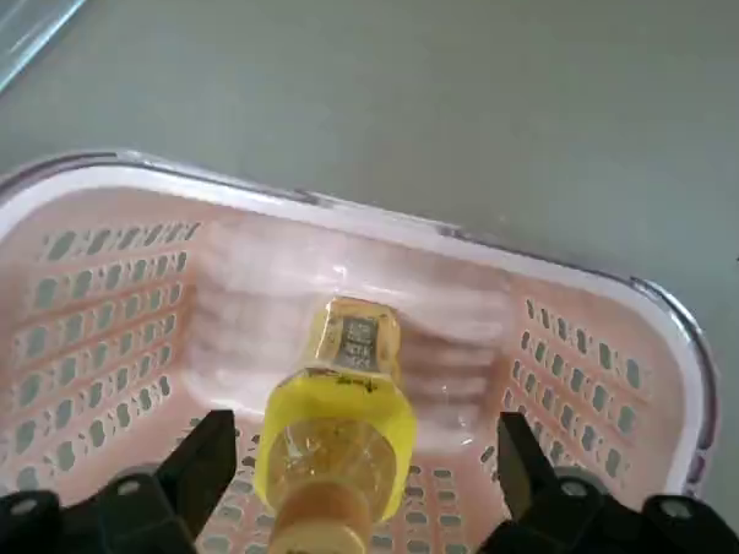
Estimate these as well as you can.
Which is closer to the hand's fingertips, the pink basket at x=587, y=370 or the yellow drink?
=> yellow drink
